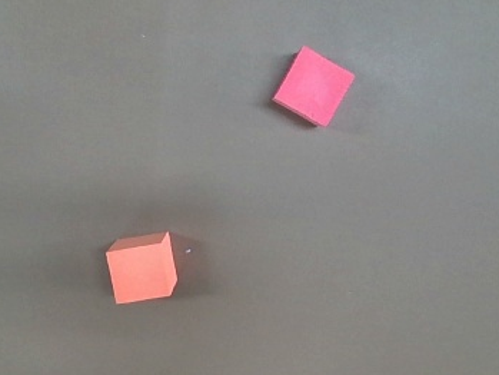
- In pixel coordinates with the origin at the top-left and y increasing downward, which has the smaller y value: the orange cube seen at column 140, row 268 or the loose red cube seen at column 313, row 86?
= the loose red cube
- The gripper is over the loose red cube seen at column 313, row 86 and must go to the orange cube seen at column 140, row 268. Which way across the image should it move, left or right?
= left
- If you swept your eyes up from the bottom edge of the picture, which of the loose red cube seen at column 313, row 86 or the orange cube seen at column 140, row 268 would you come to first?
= the orange cube
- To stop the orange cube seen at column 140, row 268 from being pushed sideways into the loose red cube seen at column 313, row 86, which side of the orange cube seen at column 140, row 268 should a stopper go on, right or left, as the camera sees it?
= right
